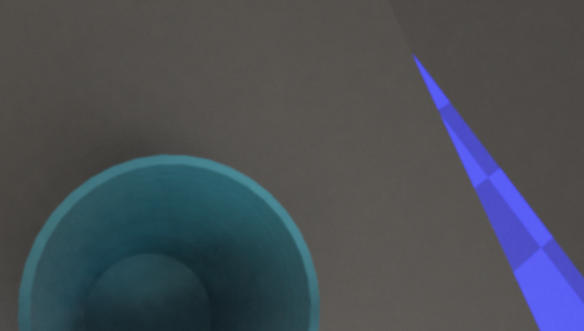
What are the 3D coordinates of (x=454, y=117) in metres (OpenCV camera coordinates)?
(0.095, -0.029, 0.330)

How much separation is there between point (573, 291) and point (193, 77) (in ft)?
0.791

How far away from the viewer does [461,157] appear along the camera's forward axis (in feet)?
1.055

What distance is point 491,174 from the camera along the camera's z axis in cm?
32.5

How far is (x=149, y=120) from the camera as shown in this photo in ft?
0.856

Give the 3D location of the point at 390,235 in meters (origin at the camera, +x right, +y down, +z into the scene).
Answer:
(0.050, 0.037, 0.287)

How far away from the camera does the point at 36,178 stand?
9.14 inches

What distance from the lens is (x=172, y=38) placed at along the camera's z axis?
28.1cm

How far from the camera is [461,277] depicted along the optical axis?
0.963ft

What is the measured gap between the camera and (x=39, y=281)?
0.474 ft

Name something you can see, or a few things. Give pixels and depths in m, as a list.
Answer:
- cup (171,310): 0.231 m

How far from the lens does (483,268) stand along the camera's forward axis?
0.985ft
